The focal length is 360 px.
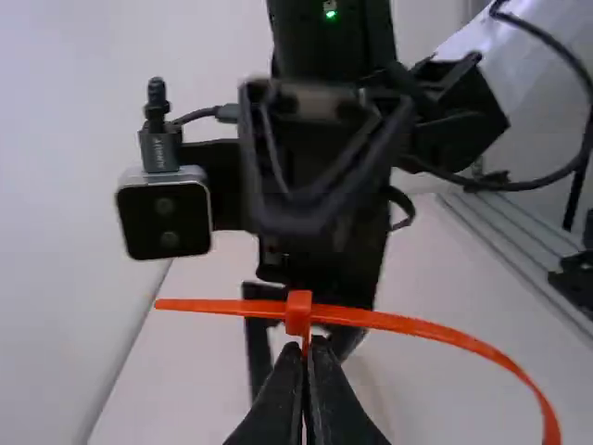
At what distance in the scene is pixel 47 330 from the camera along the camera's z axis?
1.539 feet

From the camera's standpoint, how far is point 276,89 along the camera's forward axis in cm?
13.7

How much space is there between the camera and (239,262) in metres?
0.82

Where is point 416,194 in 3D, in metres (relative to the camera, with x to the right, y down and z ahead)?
(0.297, -0.084, 0.960)

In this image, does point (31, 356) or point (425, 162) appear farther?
point (31, 356)

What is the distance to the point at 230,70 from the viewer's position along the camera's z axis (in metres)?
0.80

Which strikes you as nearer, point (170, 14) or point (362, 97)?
point (362, 97)

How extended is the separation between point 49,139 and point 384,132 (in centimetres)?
60.2

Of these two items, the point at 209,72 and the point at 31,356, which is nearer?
the point at 31,356

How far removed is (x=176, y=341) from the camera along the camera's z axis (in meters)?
0.62

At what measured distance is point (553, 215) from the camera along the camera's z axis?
0.85 metres

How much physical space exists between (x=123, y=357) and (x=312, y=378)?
0.65 meters

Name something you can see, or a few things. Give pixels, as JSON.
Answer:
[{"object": "cable tie", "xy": [298, 312]}]

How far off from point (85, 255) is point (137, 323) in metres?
0.18

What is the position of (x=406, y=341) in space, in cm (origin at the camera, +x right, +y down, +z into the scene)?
(14.9, 16.9, 52.8)

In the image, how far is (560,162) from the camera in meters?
0.92

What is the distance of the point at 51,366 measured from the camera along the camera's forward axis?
18.20 inches

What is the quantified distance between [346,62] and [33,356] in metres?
0.50
